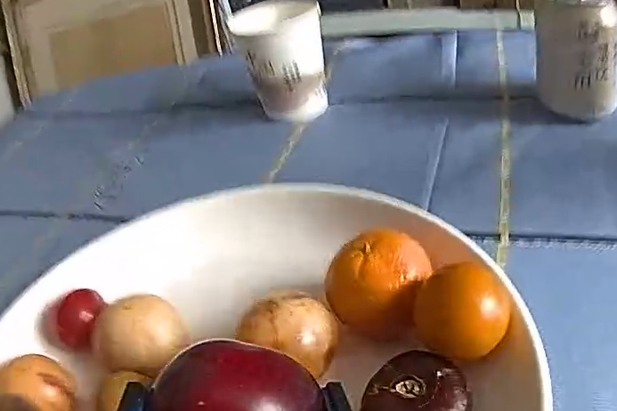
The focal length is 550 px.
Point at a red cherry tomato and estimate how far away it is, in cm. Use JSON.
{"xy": [77, 313], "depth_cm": 26.3}
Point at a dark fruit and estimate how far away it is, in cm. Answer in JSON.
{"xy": [418, 393], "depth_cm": 18.5}
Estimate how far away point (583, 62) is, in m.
0.295
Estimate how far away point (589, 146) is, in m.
0.303
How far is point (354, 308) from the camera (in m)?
0.219
